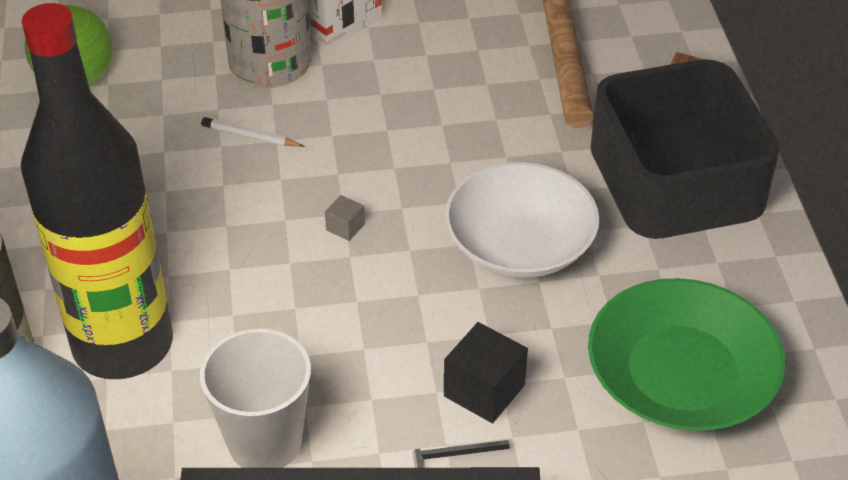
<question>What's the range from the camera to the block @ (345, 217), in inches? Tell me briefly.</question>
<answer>Somewhere near 45.7 inches.</answer>
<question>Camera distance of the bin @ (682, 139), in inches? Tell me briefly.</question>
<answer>49.2 inches.</answer>
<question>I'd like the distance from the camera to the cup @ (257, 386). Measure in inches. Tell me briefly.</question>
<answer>40.8 inches or so.</answer>
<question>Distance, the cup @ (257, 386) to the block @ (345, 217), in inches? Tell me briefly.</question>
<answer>Close to 7.1 inches.</answer>
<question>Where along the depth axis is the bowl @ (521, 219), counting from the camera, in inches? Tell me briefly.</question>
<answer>Somewhere near 46.6 inches.</answer>
